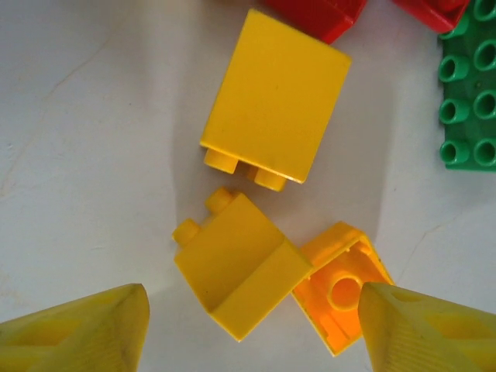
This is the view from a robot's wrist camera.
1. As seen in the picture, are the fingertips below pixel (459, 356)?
No.
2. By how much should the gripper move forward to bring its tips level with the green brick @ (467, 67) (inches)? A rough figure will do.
2 inches.
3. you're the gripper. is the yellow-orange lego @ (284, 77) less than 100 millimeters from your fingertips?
Yes.
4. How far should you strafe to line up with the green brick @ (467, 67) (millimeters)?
78 millimeters right.
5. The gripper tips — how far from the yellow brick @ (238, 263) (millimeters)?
14 millimeters.
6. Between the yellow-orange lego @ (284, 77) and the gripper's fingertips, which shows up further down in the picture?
The gripper's fingertips.
